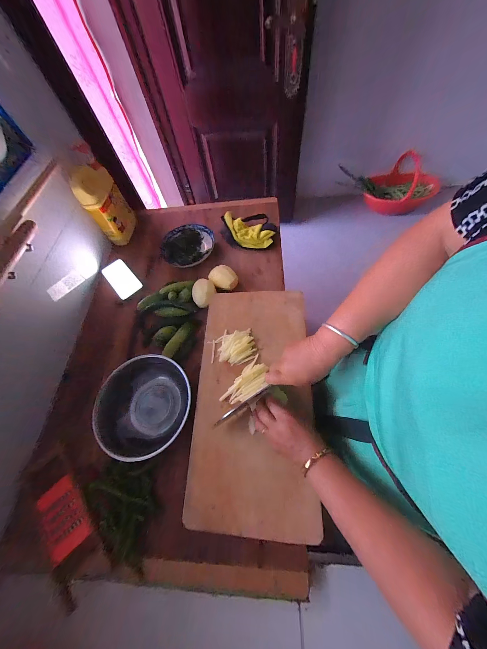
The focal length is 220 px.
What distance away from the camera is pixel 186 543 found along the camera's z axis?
40.2 cm

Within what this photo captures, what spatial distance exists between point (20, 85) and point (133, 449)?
2.948 ft

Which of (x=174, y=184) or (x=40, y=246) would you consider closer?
(x=40, y=246)

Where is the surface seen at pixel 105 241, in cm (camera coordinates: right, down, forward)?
(-45.5, -27.3, 71.9)

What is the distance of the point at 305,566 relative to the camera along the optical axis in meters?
0.38

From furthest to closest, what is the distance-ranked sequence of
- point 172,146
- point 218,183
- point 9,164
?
point 218,183
point 172,146
point 9,164

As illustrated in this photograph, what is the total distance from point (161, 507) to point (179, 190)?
1.88 m

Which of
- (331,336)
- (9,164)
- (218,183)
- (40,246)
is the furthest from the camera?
(218,183)

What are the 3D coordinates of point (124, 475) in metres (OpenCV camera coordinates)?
(-0.243, 0.309, 0.447)

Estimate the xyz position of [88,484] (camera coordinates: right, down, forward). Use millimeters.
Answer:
(-297, 309, 420)

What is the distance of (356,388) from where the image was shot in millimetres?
359

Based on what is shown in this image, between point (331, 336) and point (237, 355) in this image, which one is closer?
point (331, 336)

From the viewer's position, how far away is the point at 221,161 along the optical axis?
55.44 inches

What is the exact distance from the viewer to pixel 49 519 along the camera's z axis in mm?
425

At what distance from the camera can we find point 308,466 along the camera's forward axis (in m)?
0.33

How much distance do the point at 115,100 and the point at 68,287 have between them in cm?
129.3

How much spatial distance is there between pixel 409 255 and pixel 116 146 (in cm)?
159.7

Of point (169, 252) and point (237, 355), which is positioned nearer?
point (237, 355)

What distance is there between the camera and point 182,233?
0.73m

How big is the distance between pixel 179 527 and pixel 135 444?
0.18m

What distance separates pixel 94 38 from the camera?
1.12 m

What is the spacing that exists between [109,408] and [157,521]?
239 millimetres

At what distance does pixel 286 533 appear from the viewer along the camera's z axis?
0.35 m
